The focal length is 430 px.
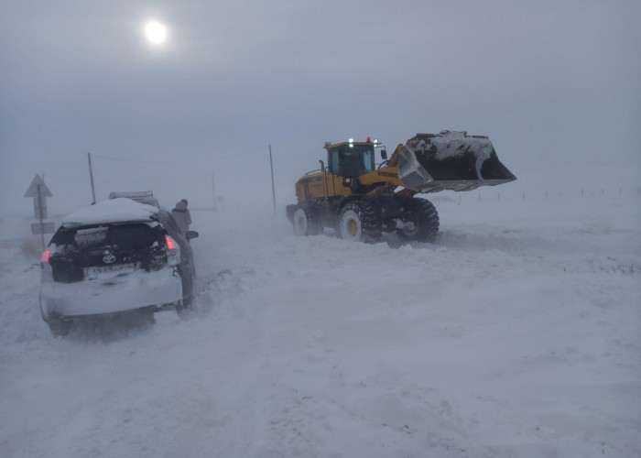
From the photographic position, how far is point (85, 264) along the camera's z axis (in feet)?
17.6

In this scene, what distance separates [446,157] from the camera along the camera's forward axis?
31.7ft

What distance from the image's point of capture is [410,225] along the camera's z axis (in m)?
11.3

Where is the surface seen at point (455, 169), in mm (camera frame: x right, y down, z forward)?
(3018, -1320, 9688)

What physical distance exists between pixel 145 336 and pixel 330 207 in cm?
789

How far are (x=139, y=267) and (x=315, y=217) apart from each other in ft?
25.6

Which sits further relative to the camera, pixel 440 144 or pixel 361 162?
pixel 361 162

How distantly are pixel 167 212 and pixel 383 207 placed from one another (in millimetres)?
5080

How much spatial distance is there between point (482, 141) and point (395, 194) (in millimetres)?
2390

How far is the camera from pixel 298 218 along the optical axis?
13.8m

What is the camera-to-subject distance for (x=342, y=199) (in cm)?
1177

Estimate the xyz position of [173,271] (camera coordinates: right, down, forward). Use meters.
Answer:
(-1.93, 0.56, 5.69)

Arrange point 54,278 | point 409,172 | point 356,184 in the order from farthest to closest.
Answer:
point 356,184 > point 409,172 > point 54,278

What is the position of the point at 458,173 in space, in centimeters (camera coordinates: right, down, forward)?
(306, -123, 963)

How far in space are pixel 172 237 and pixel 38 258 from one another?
1091cm

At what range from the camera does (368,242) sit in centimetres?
1022

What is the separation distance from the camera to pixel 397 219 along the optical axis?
11125mm

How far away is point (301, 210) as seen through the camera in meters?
13.5

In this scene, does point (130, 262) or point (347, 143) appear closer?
point (130, 262)

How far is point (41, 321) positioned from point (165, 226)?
2271 mm

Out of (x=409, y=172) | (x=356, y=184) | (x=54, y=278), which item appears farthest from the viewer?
(x=356, y=184)

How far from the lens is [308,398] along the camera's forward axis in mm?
3535

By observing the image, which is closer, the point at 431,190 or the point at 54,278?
the point at 54,278
